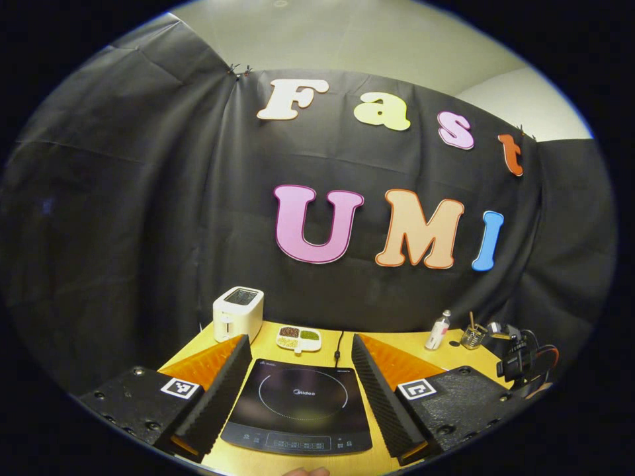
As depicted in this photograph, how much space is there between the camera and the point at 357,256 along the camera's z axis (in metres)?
0.721

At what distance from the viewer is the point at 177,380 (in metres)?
0.060

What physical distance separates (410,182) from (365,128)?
285 mm

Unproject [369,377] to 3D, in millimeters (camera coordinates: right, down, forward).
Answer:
(33, 94, 98)

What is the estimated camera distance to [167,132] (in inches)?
18.68

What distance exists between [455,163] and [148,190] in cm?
108.2

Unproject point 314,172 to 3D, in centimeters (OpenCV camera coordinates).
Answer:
(-0.8, -26.1, 70.8)

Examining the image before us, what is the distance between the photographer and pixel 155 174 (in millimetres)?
481

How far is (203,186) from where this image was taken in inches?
28.55

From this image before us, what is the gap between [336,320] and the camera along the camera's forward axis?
2.518ft

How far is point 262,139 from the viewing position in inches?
28.23

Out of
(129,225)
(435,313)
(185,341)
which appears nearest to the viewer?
(129,225)

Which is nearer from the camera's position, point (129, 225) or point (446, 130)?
point (129, 225)

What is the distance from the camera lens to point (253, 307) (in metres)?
0.576

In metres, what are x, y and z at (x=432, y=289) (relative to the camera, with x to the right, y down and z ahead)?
(0.464, 0.228, 0.735)

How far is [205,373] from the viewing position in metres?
0.080

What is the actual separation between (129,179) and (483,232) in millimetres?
1251

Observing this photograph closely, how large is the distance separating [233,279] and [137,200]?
1.599 ft

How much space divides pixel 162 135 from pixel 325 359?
96.2 cm

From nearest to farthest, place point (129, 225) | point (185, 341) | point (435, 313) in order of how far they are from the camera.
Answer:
point (129, 225) → point (185, 341) → point (435, 313)

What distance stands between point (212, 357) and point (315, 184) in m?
0.680

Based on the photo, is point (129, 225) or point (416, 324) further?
point (416, 324)
